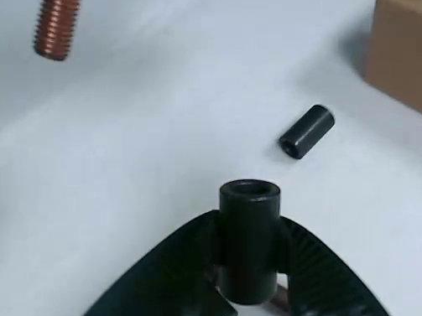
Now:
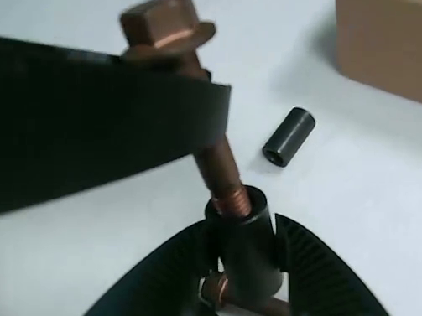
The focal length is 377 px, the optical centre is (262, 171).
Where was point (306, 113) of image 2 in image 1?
[326, 112]
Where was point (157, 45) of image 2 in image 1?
moved
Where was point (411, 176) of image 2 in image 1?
[418, 188]
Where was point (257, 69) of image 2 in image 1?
[281, 61]
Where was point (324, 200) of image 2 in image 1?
[332, 198]
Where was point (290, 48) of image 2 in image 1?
[316, 47]
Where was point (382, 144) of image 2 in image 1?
[394, 154]
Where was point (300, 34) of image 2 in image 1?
[327, 35]
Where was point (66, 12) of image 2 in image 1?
out of view
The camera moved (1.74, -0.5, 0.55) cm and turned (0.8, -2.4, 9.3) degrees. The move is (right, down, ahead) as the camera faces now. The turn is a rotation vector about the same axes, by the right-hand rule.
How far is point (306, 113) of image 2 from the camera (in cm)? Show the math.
Same point in image 1: (326, 112)
Lens distortion: small
Without the rotation = (326, 112) rotated by (-0.8, 2.4, -9.3) degrees = (332, 106)
Shift in x = 332 - 306 = 26 px
Pixels from centre = 332 - 262 = 70 px
Depth = (focal length * move right - pixels from centre * move ahead) / shift = (377 * 1.74 - 70 * 0.55) / 26 = (655.98 - 38.5) / 26 = 617.48 / 26 = 23.7 cm
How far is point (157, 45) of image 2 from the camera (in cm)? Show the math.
Same point in image 1: it moved, so can't triangulate
Depth by eye ~ 7.5 cm
